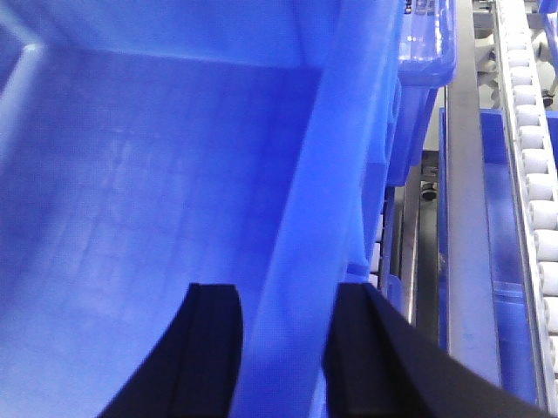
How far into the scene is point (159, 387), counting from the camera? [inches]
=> Looks like 2.9 inches.
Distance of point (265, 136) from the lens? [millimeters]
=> I'd say 304 millimeters.
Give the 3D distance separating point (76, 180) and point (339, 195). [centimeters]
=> Looks like 24.5 centimeters.
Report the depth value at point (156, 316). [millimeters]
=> 273 millimeters.
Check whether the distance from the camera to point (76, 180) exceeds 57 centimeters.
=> No.
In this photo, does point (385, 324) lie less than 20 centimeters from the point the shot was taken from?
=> Yes.
